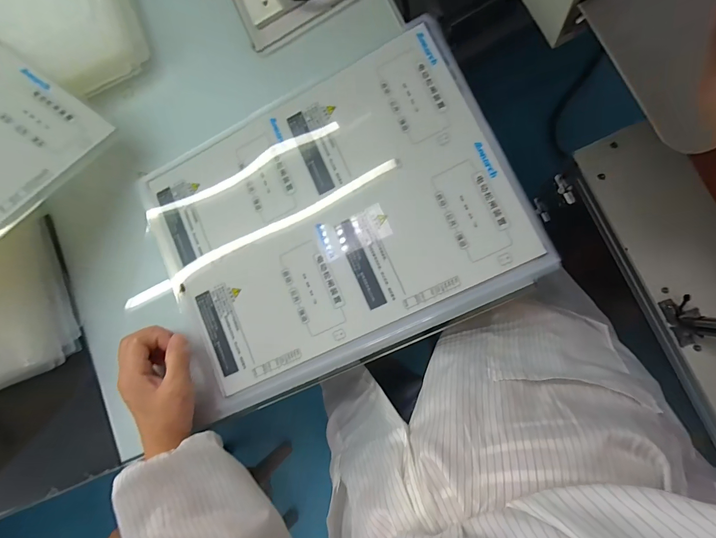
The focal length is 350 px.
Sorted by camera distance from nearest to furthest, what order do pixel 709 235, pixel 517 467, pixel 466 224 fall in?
pixel 517 467, pixel 466 224, pixel 709 235

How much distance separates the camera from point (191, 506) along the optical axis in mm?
338

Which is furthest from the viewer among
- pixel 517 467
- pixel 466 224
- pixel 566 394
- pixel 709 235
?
pixel 709 235

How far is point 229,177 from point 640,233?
2.107 ft

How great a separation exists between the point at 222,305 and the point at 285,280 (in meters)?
0.082

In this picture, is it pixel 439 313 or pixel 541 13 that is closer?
pixel 439 313

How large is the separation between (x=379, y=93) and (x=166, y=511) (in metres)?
0.462

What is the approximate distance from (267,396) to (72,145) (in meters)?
0.352

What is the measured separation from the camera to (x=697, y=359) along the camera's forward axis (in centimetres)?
53.7

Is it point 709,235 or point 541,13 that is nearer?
point 541,13

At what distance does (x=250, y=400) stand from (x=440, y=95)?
15.15 inches

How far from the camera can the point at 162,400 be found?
1.164 feet

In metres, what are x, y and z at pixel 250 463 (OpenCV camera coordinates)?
(-0.375, 0.676, 1.241)

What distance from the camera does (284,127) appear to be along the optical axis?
1.316 ft

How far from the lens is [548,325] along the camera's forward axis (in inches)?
14.98

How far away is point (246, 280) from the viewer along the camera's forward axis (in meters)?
0.398

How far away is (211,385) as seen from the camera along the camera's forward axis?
402 mm

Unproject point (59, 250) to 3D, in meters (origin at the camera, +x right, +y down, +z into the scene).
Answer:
(-0.394, -0.024, 0.486)

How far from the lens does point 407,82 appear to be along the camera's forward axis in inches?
14.62

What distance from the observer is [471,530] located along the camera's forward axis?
8.22 inches

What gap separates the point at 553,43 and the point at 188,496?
1.985 feet

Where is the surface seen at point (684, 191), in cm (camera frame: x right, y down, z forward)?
(51.3, -12.2, 53.2)

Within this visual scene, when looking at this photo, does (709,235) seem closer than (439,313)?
No
